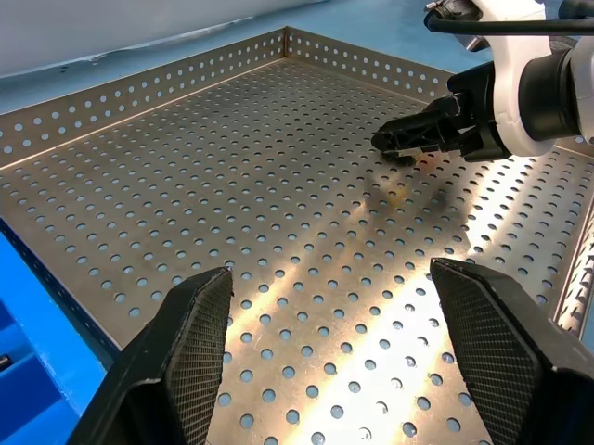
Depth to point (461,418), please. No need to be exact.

0.17 metres

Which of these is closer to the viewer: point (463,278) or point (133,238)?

point (463,278)

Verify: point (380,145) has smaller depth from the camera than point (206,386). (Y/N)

N

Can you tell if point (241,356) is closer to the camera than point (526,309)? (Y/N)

N

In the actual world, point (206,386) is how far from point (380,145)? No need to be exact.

0.29 metres

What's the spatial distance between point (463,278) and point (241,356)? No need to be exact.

0.14 metres

